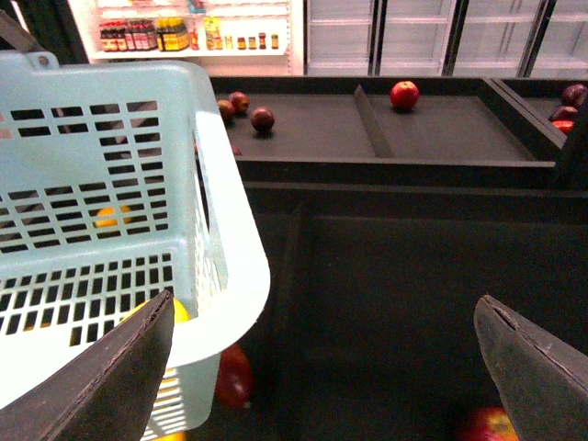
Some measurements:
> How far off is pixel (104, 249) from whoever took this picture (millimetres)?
about 392 millimetres
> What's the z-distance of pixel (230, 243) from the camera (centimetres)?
about 17.7 centimetres
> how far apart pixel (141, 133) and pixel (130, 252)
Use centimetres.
about 13.8 centimetres
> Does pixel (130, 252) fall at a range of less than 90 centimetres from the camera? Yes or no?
yes
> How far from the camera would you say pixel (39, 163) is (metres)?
about 0.322 metres
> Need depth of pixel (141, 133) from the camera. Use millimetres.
about 331 millimetres
